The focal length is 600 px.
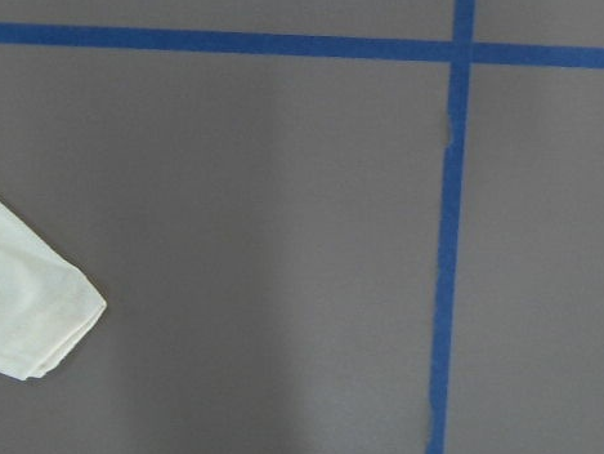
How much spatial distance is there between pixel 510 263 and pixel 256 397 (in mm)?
151

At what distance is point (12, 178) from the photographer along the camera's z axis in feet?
1.03

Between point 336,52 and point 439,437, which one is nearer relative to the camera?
point 336,52

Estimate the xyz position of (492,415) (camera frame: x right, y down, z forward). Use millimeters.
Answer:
(101, 100, 310)

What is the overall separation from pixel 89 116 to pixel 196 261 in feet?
0.29

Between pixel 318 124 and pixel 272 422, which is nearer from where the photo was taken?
pixel 318 124

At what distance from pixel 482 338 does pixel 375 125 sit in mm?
123

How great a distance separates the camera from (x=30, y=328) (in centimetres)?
32.2

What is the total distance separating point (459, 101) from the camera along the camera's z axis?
11.48 inches

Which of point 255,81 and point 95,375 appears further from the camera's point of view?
point 95,375

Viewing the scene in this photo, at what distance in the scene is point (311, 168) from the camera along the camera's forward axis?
301 millimetres

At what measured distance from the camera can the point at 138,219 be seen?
1.022 feet

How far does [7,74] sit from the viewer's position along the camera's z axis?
0.31m

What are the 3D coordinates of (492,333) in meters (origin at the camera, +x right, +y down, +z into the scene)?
(0.099, 0.055, 0.304)

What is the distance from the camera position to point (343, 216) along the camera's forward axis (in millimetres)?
303

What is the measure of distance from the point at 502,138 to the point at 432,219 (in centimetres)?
5.3

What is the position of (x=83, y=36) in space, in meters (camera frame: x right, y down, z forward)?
(-0.108, -0.094, 0.302)

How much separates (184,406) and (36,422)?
0.269ft

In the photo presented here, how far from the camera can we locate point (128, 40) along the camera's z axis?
0.30 metres

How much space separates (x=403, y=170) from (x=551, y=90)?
0.269 ft

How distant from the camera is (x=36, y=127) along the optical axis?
310 millimetres
